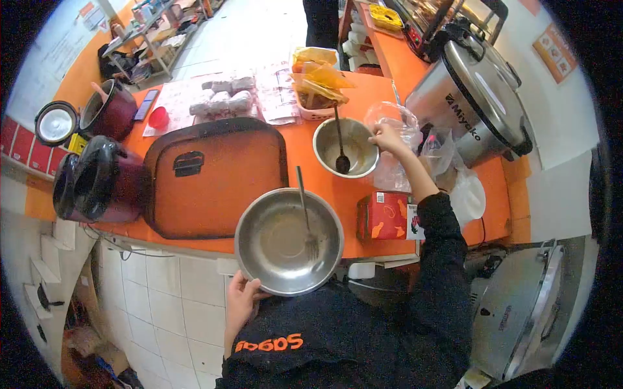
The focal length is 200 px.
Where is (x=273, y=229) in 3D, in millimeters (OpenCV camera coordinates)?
(-56, 76, 411)

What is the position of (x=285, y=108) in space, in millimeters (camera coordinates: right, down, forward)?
(-46, -274, 601)

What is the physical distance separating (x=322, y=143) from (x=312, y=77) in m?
0.184

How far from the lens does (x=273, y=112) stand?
0.595m

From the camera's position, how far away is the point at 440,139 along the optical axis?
0.434 m

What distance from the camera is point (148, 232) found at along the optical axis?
0.475 m

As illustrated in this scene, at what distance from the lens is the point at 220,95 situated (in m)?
0.518

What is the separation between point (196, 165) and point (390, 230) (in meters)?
0.480

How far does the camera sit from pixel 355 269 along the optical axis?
514 mm

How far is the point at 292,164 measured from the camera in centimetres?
59.2

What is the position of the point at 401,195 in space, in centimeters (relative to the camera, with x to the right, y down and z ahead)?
(24.8, 0.5, 44.7)

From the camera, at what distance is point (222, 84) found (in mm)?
525

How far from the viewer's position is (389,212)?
435 mm

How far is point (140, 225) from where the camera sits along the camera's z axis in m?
0.464

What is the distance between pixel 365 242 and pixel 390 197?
14.2 cm
